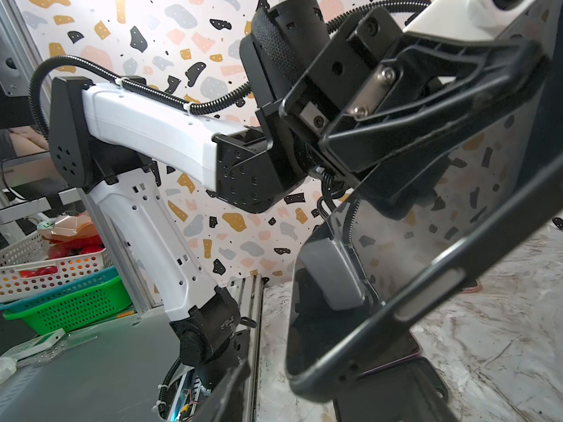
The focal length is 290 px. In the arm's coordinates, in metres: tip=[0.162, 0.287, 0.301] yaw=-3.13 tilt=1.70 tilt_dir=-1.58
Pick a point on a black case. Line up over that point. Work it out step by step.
Black case: at (382, 403)
Going straight down, the gripper lands: below the picture
Error right in the picture ≈ 0.037 m
Error up in the picture ≈ 0.219 m
Picture right, in the arm's axes = (cos(yaw), sin(yaw)) = (cos(-3.13), sin(-3.13)) = (-1.000, -0.012)
Picture up, in the arm's axes = (-sin(yaw), cos(yaw)) = (0.012, -1.000)
Move = error right * picture right + error up * picture up = 0.037 * (-1.000, -0.012) + 0.219 * (0.012, -1.000) = (-0.034, -0.219) m
Goal = tip + move = (0.162, 0.287) + (-0.034, -0.219) = (0.128, 0.068) m
Distance to move = sqrt((-0.034)^2 + (-0.219)^2) = 0.222 m
Lined up before moving (within 0.02 m)? 0.222 >= 0.02, so no
